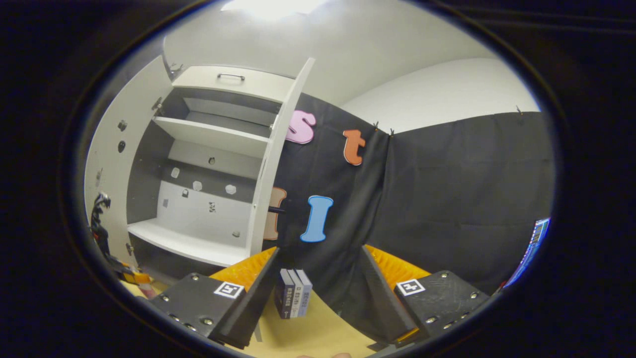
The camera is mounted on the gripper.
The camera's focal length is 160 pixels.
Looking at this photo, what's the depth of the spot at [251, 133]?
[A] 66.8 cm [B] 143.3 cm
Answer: A
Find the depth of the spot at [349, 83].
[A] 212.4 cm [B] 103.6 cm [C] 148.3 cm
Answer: C
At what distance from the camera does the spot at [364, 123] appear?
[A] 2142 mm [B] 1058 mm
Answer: B
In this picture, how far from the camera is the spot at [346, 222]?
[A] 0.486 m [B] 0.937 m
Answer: B
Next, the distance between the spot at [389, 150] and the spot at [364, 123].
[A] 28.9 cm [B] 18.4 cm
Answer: A
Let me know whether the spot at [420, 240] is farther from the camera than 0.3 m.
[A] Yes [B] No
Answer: A
